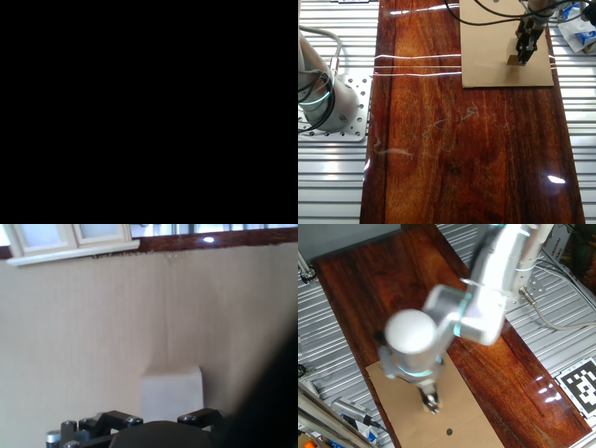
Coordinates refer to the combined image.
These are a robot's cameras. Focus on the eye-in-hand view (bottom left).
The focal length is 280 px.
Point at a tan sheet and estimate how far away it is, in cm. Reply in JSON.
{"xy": [89, 336], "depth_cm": 32.1}
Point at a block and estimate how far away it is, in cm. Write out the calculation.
Pixel: (171, 391)
Opposite edges: (140, 402), (202, 390)
Size in pixels = sqrt((202 - 140)^2 + (402 - 390)^2) = 63 px
Real size: about 5.8 cm
Depth = focal length * real size / size in pixels = 280 * 5.8 / 63 = 25.8 cm
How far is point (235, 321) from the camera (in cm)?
31.1
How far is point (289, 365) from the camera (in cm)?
31.0
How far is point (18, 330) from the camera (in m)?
0.325
